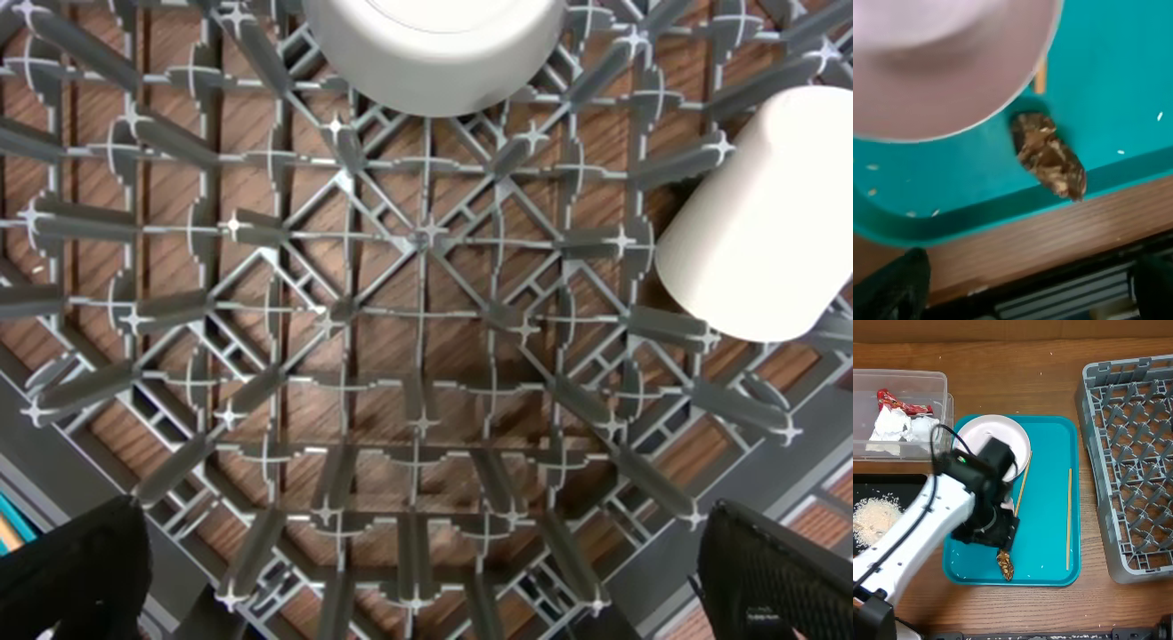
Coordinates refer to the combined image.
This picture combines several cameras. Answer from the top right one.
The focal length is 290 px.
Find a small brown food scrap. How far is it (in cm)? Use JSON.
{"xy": [1049, 166], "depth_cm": 17.5}
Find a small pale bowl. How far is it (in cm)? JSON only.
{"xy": [908, 61], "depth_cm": 14.3}
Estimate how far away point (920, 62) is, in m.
0.144
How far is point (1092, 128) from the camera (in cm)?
19.4
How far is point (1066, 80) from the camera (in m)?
0.172
